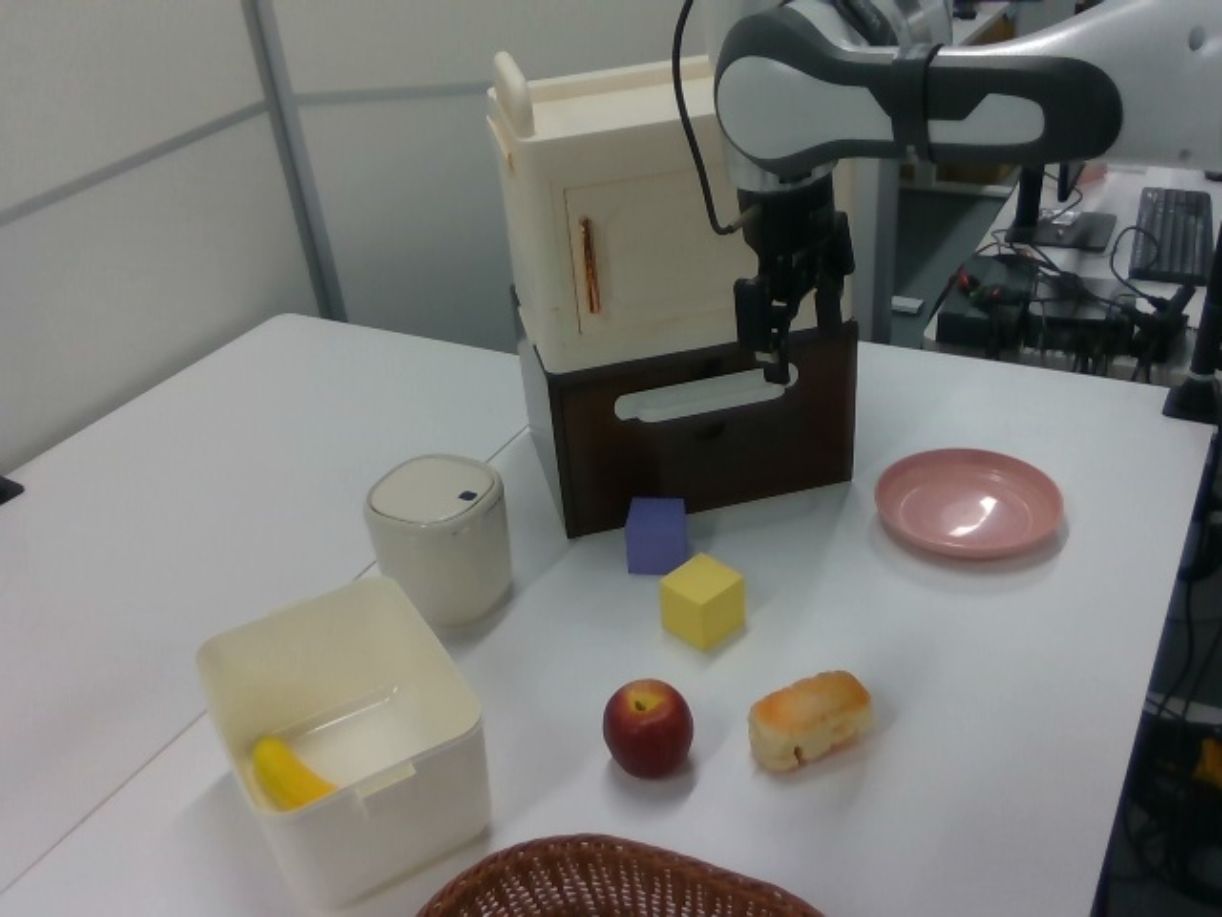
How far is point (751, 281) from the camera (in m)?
0.920
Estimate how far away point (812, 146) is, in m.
0.734
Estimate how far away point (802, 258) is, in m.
0.953
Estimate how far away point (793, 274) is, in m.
0.946
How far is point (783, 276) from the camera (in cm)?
93.6
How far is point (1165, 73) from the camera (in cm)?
61.5
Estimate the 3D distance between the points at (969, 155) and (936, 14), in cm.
15.4
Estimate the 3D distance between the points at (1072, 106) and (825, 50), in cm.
15.3
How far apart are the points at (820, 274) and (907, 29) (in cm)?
25.5
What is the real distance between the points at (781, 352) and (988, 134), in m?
0.323
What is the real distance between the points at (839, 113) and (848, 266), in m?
0.317
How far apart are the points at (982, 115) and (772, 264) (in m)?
0.287
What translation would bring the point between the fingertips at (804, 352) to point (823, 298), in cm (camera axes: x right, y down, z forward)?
1.9, -4.8, 1.1
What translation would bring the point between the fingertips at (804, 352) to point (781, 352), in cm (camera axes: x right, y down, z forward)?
-2.7, 0.5, -5.1
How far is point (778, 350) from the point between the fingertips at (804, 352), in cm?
6.0
